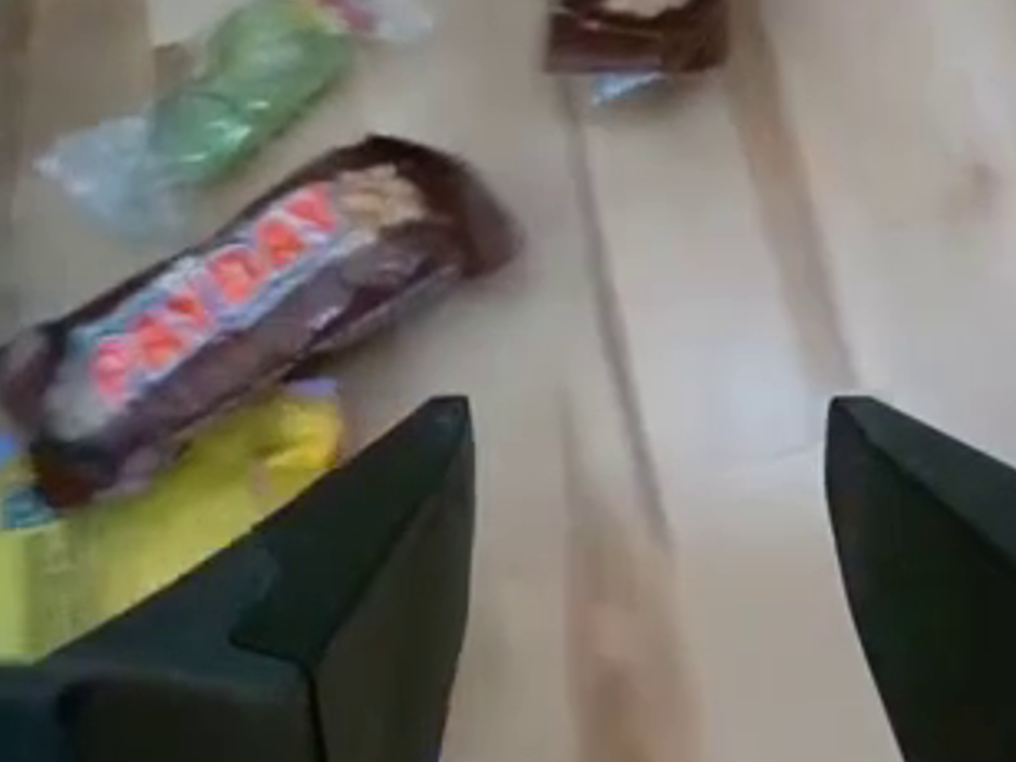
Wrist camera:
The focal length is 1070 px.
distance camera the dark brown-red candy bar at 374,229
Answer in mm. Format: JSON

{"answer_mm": 198}

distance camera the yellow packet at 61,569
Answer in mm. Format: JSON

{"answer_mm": 198}

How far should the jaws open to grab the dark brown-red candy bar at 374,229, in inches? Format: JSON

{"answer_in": 1.2}

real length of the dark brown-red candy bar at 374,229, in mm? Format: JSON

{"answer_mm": 95}

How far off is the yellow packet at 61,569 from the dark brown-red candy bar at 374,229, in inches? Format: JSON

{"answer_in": 3.4}

